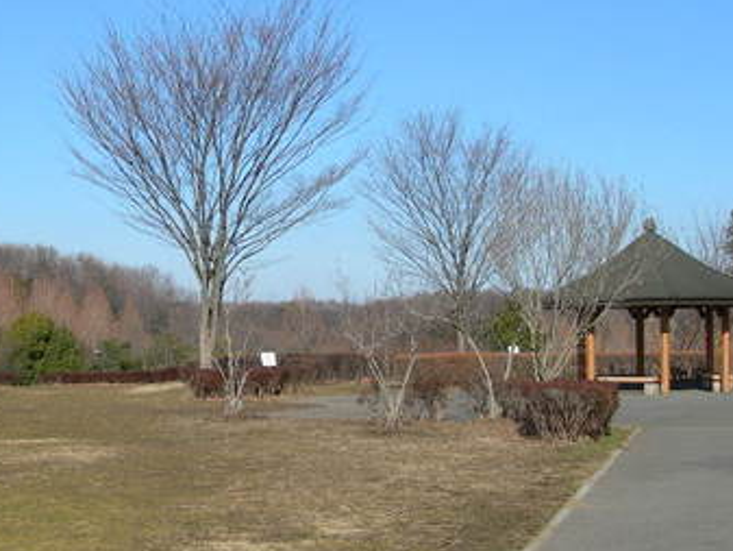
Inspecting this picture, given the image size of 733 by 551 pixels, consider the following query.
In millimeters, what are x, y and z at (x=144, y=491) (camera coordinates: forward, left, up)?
(12230, 2086, -2030)

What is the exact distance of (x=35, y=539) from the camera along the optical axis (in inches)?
362

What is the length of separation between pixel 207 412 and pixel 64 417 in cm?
275

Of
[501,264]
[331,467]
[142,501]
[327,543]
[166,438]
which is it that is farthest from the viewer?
[501,264]

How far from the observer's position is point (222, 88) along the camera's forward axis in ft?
88.3

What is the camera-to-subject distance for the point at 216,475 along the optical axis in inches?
540

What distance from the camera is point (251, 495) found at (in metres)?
12.1

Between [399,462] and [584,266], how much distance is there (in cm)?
878

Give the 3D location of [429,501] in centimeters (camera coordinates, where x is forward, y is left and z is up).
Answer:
(1179, -56, -202)

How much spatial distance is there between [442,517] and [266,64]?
57.5ft

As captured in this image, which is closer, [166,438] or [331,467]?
[331,467]

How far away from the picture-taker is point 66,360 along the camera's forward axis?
4178 centimetres

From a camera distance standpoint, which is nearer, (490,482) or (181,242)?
(490,482)

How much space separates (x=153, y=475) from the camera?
1360 cm

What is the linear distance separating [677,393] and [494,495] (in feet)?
61.9

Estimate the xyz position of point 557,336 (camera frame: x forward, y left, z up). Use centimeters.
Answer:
(2188, -311, -100)

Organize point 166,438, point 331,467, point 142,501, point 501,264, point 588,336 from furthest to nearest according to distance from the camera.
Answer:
point 588,336
point 501,264
point 166,438
point 331,467
point 142,501

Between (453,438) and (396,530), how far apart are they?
26.7 ft

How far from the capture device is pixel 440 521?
1055 centimetres

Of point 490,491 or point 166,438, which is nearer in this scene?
point 490,491

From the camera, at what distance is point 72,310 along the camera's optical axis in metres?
61.3

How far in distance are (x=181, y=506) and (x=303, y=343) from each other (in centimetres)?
2923

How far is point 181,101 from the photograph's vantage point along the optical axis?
89.1ft
